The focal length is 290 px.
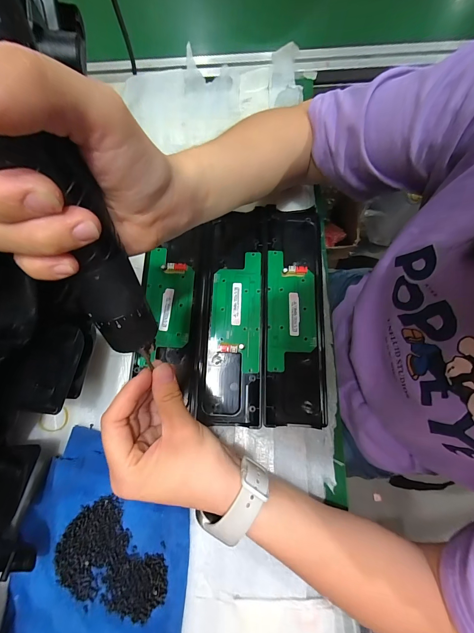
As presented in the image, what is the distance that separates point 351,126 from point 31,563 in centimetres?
47.1

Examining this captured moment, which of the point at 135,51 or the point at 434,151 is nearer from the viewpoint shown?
the point at 434,151

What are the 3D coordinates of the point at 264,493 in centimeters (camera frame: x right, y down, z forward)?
(2.0, 12.9, 20.8)

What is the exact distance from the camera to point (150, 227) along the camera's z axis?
16.2 cm

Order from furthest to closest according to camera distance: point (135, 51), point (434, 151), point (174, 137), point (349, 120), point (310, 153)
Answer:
point (135, 51) > point (174, 137) > point (310, 153) > point (349, 120) > point (434, 151)

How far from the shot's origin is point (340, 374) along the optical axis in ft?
1.400

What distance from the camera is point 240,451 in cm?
29.7

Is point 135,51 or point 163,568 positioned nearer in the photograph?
point 163,568

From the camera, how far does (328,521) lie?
240 mm

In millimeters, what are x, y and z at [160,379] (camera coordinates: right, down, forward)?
(-58, 48, 217)

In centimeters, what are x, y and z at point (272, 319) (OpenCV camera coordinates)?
(3.9, 0.4, 31.7)

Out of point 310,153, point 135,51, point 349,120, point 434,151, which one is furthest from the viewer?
point 135,51

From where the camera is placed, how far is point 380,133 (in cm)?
23.8

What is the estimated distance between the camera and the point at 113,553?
27.4cm

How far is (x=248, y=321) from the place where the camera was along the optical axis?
1.045 feet

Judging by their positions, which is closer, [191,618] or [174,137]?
[191,618]

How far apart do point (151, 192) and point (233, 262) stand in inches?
8.60

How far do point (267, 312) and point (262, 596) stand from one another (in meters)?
0.273

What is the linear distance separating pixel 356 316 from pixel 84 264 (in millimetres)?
308

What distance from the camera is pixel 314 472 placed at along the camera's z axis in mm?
295

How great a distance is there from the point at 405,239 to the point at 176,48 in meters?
1.361

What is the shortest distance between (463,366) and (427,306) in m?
0.054

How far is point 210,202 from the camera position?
0.642ft
